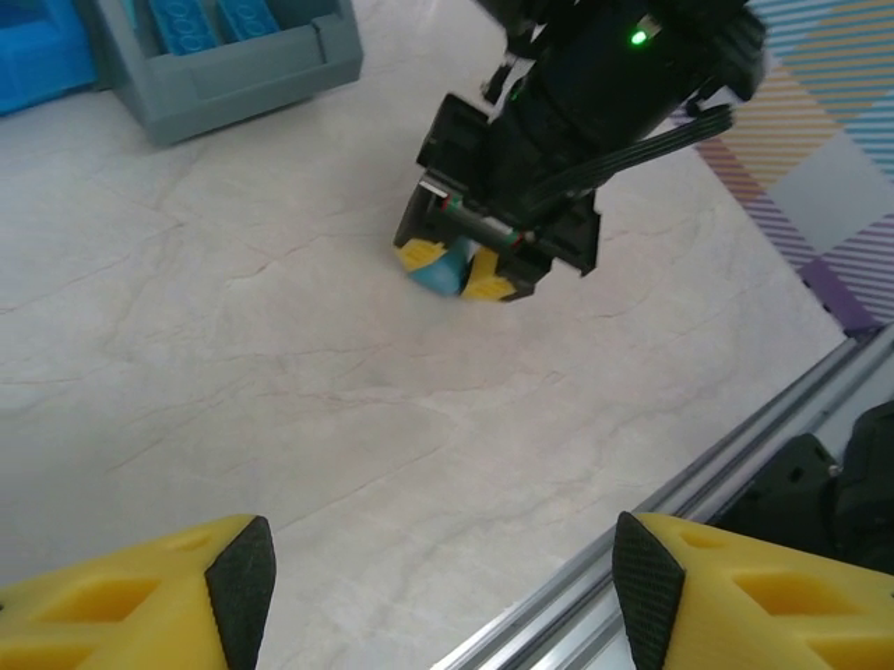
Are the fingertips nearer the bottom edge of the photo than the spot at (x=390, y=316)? Yes.
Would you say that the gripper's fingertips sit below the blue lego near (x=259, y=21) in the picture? Yes.
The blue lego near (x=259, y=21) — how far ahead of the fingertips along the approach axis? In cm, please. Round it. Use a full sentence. Looking down the gripper's axis, the fingertips are behind the blue lego near (x=259, y=21) by 38 centimeters.
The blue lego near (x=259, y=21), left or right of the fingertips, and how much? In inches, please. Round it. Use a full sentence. The side-to-side move that centers the gripper on the blue lego near (x=259, y=21) is 5 inches to the left.
